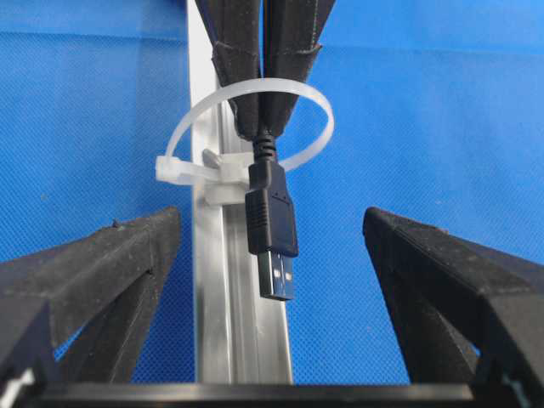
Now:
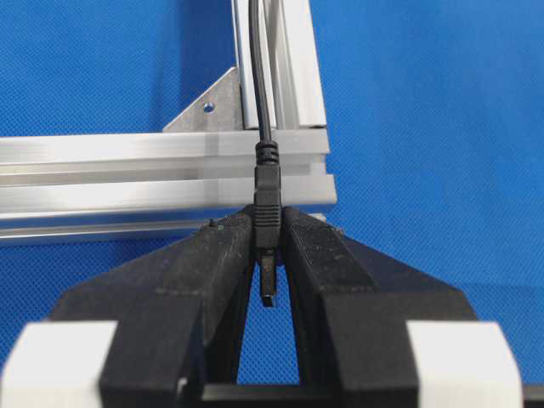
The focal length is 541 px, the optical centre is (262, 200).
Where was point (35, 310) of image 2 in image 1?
out of view
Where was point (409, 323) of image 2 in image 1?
moved
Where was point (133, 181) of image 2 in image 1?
out of view
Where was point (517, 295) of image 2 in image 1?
out of view
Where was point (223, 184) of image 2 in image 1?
out of view
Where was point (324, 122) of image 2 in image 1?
out of view
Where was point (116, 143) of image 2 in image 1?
out of view
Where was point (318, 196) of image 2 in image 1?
out of view
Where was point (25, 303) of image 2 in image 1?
out of view
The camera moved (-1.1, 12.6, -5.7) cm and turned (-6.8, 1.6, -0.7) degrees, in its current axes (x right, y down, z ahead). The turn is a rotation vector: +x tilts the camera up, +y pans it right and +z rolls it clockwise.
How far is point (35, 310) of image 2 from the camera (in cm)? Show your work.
Match in image 1: out of view, so can't triangulate
Depth by eye ≈ 18.5 cm
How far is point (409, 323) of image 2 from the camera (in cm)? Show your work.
Match in image 1: it moved, so can't triangulate
Depth by eye ≈ 6.8 cm
